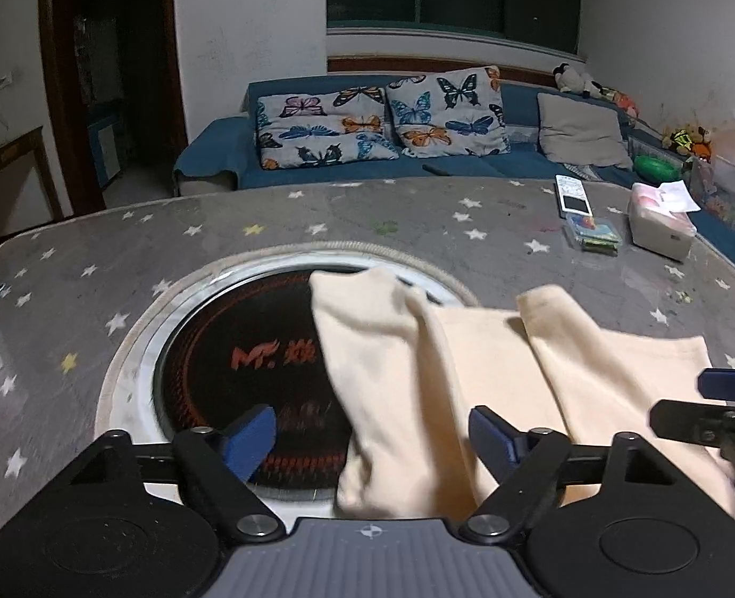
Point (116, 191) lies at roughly 2.542m from the camera.
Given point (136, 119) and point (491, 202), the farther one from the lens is point (136, 119).
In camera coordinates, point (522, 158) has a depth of 1.866m.
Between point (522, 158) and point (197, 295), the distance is 1.945m.
